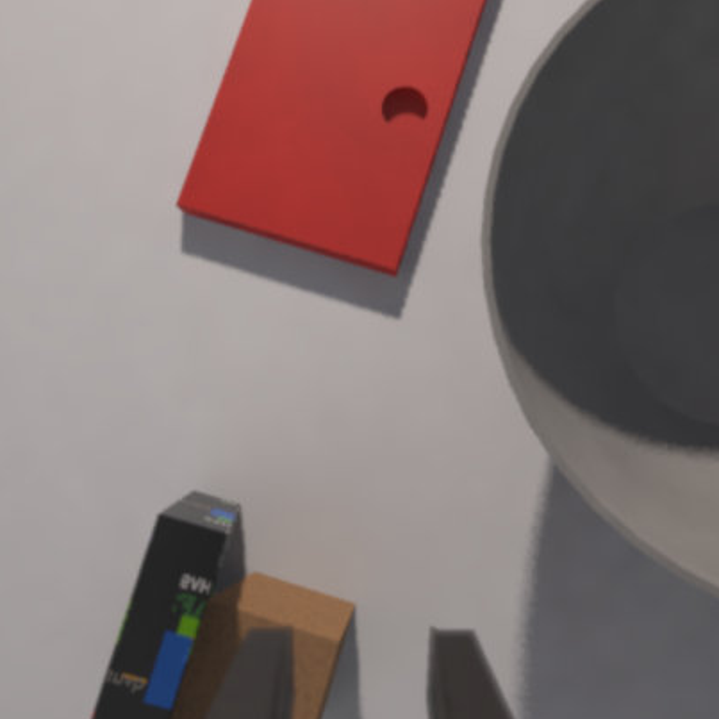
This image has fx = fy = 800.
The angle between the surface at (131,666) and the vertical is 80 degrees.
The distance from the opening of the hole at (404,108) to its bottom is 6 mm.
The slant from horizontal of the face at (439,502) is 0 degrees.
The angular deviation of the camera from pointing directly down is 9 degrees.
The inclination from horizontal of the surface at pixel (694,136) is 47 degrees.
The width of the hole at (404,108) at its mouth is 19 mm.
